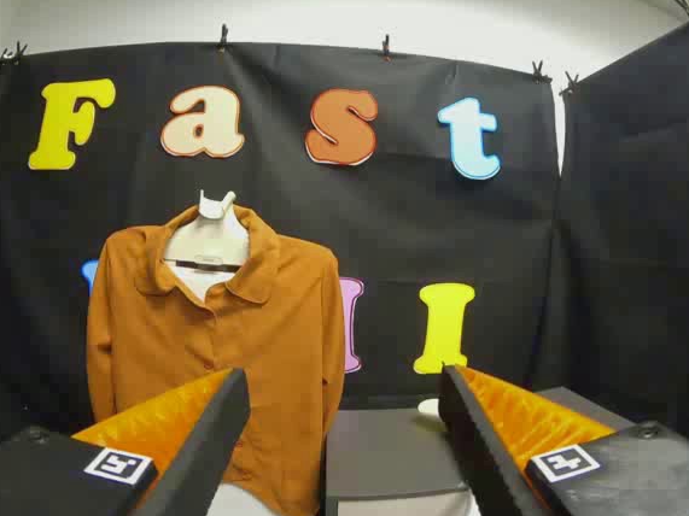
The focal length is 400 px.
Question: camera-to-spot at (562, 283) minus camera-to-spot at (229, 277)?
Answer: 47.9 centimeters.

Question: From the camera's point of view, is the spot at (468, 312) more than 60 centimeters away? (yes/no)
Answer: Yes.

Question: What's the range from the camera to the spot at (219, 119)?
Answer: 99.1 centimeters.

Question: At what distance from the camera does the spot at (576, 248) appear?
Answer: 105.1 centimeters.

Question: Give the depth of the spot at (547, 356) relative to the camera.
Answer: 111.5 centimeters.

